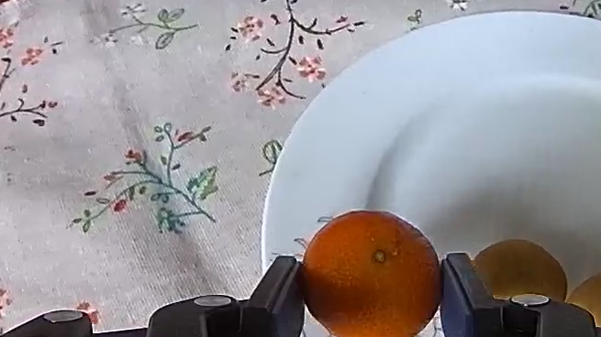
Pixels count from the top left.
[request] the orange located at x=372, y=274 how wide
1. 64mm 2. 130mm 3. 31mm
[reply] 3. 31mm
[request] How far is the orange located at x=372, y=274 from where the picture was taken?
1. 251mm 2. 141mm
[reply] 2. 141mm
